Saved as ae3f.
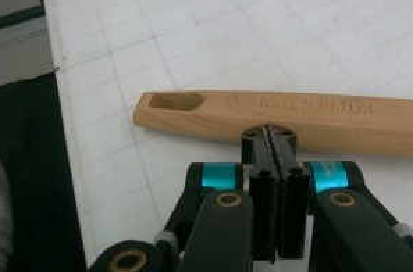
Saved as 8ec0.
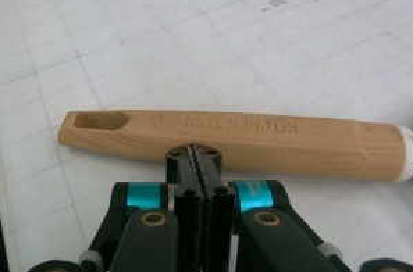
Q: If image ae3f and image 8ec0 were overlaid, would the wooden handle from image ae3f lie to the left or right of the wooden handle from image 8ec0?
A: right
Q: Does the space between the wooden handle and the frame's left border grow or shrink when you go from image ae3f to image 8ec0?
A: shrink
